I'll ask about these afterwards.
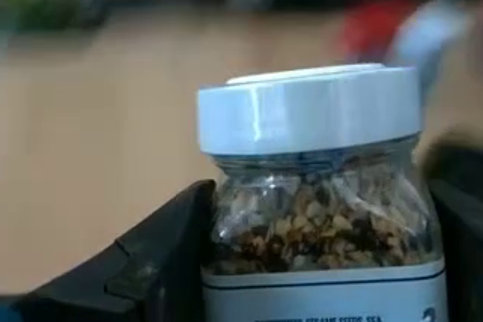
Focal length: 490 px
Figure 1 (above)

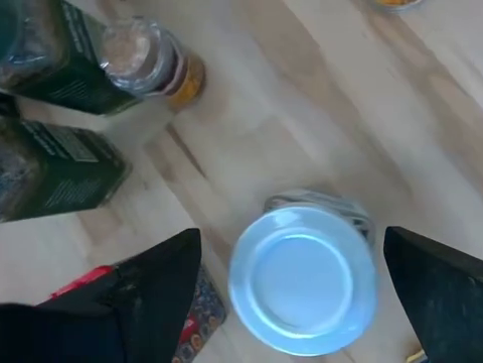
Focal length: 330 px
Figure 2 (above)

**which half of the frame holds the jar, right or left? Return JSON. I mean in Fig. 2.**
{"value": "left"}

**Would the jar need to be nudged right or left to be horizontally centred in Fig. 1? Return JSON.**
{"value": "left"}

